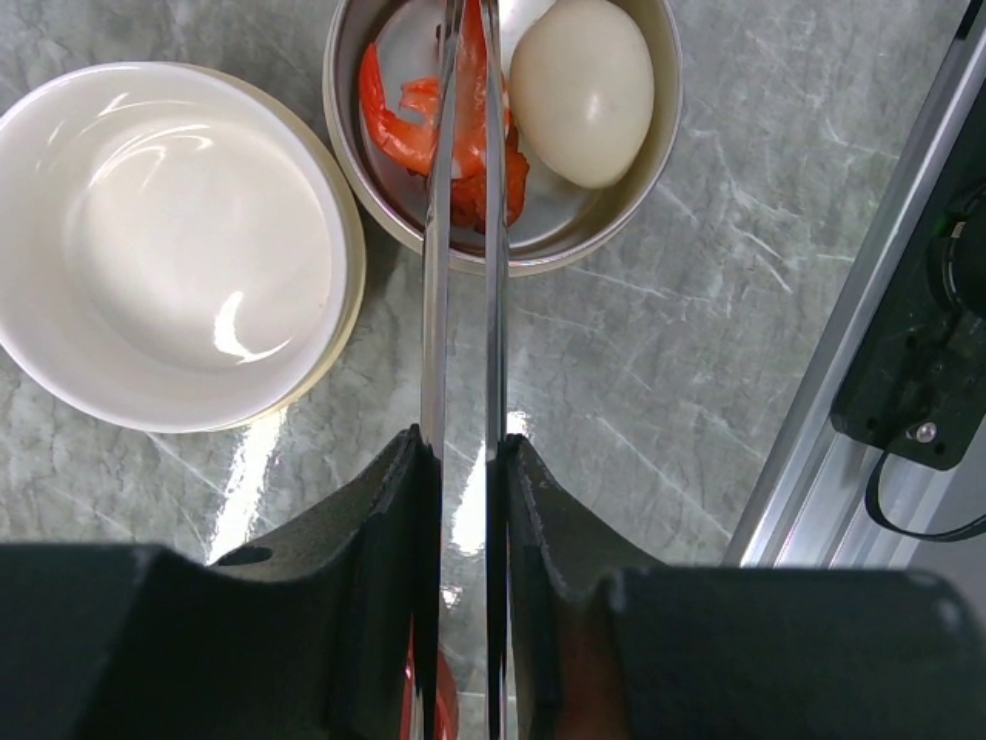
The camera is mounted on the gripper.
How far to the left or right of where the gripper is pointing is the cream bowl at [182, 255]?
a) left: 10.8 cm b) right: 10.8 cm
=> a
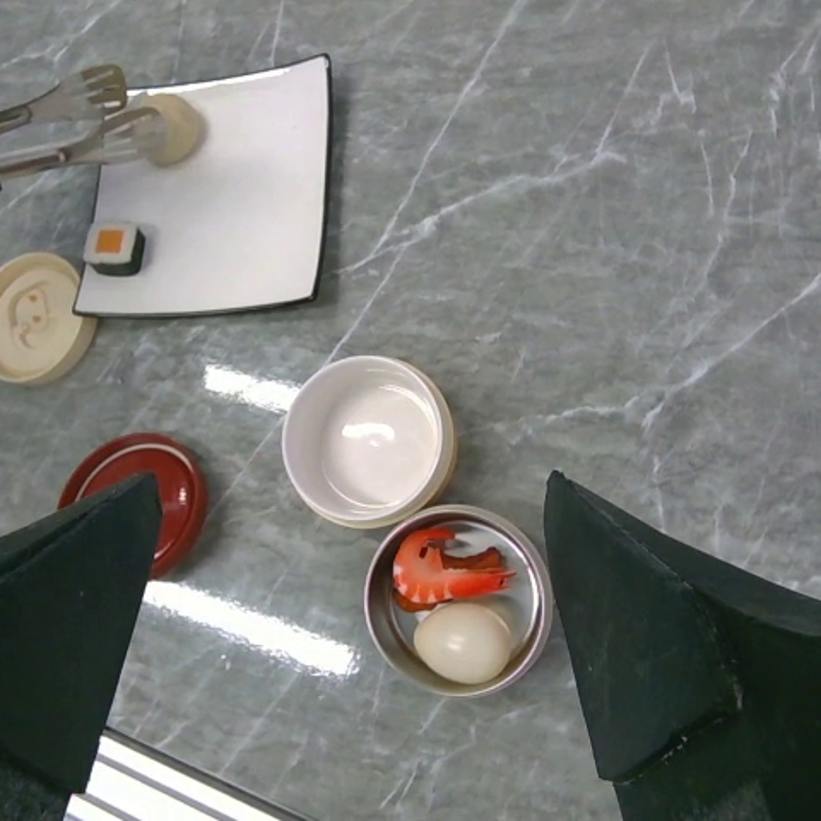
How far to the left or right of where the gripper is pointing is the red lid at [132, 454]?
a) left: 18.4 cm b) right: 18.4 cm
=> a
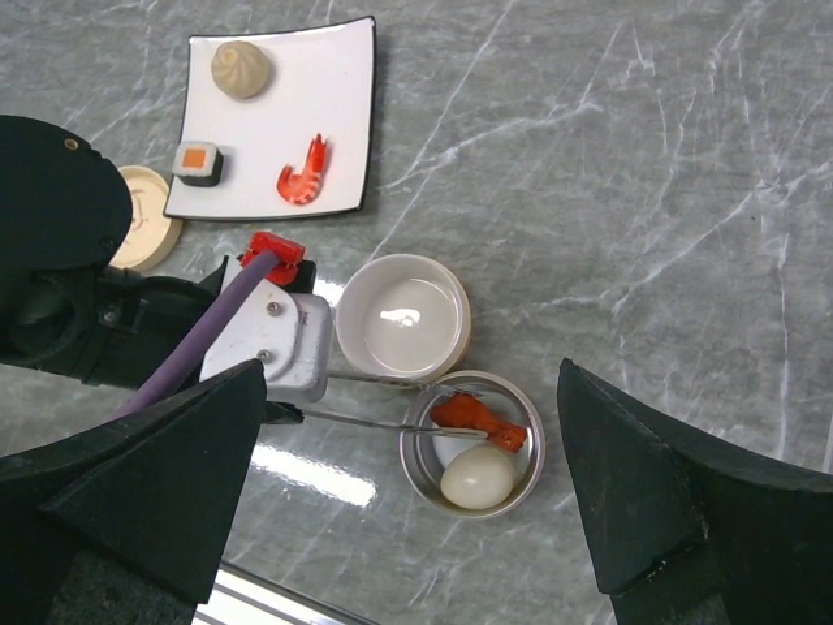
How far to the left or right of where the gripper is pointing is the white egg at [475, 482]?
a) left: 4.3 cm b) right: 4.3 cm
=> b
